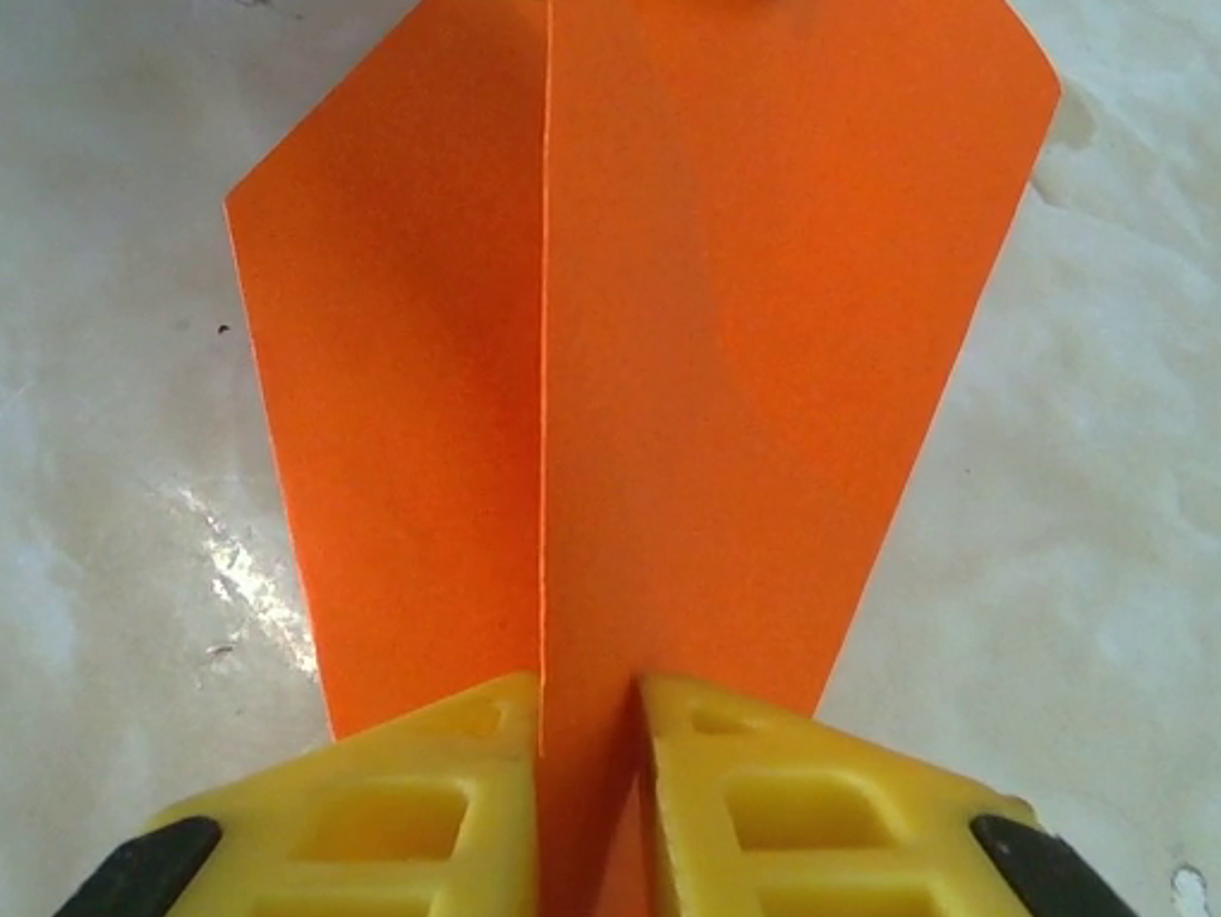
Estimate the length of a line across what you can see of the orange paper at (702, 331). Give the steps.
Actual size ≈ 9.8 cm
Edges: (382, 50), (896, 502)
Size in the image = √((896 - 382)² + (502 - 50)²) = 684 px
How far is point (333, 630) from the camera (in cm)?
10.7
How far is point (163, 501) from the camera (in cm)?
10.9
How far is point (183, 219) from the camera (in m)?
0.12
